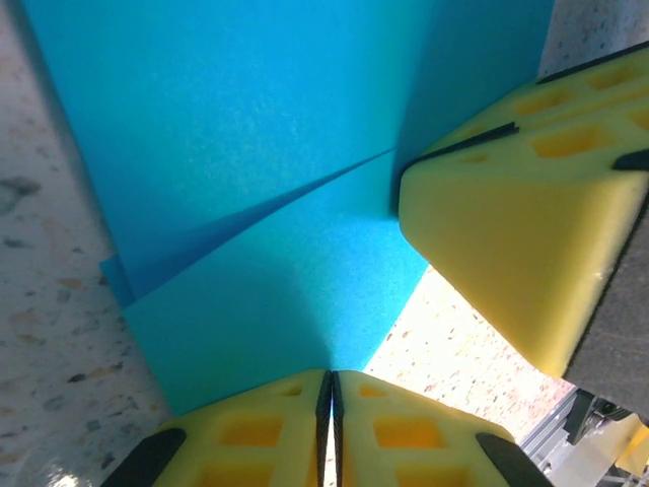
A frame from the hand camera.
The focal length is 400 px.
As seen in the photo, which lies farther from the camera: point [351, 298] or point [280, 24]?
point [351, 298]
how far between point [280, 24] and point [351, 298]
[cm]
5.4 cm or so.
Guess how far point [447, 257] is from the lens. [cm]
Roughly 7.3 cm from the viewpoint.
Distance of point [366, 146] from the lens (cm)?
Depth: 7.1 cm.
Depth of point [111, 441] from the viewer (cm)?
That's 6.5 cm.
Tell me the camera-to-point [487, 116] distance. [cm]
8.2 cm, roughly.
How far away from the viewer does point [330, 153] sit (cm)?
Depth: 6.7 cm.
